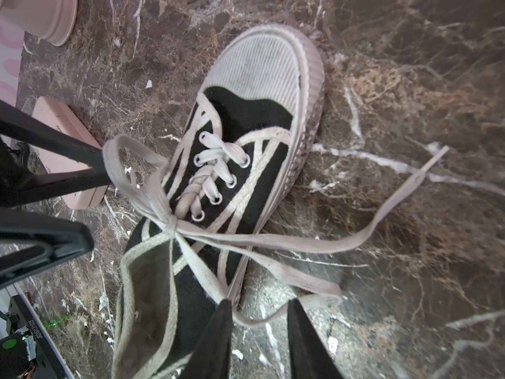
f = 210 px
<question>If the image is split into two equal columns numbered 0 and 1 from the right, which holds the pink case near (x=52, y=112), column 1 or column 0?</question>
<answer>column 1</answer>
<question>If you stood opposite the camera facing the lens, which side is the pink case near (x=52, y=112) on, left or right?</question>
<answer>right</answer>
<question>Coming at the small knot near (x=170, y=225) from the side opposite the gripper: is that from the left or right in the image?</question>
<answer>left</answer>
